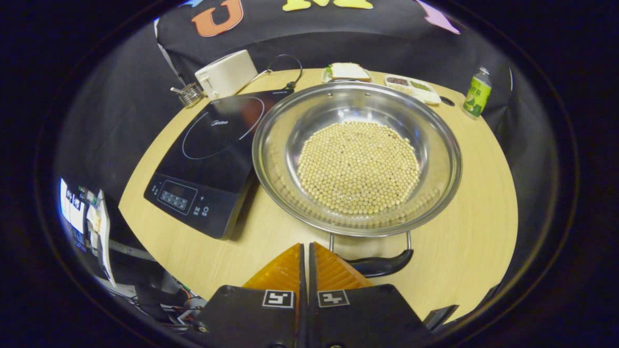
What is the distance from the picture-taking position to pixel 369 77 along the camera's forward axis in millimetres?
384

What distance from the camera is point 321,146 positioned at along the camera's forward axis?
267mm

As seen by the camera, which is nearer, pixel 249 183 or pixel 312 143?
pixel 249 183

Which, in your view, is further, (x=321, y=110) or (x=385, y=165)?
(x=321, y=110)

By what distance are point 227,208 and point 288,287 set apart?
0.508ft

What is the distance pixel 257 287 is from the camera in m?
0.070

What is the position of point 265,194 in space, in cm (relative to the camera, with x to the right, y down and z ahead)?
(-6.9, 3.6, 25.5)

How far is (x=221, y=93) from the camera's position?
0.446m

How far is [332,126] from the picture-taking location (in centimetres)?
29.0

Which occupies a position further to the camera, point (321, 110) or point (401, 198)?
point (321, 110)

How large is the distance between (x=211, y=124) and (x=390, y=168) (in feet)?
1.174

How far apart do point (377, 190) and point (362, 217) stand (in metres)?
0.048

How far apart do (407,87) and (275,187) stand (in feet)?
1.592

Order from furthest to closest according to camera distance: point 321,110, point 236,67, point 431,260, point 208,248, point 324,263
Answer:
point 236,67, point 321,110, point 208,248, point 431,260, point 324,263

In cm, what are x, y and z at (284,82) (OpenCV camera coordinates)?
(-8.3, -36.6, 50.1)

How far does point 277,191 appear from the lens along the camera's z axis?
7.43 inches

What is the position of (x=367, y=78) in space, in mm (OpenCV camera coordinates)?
(164, -307, 381)

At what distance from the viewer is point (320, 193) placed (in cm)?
22.3

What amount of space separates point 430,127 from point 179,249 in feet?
1.650

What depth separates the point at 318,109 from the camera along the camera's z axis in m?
0.284

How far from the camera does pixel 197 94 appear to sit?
501 millimetres

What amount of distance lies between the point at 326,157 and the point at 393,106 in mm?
172

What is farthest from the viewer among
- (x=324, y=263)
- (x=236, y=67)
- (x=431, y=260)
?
(x=236, y=67)
